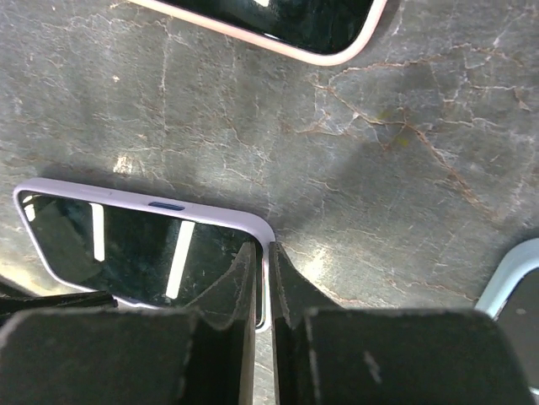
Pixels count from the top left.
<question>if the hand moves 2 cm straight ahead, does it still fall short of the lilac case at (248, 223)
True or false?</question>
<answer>false</answer>
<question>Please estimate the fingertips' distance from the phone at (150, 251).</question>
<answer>approx. 6.4 cm</answer>
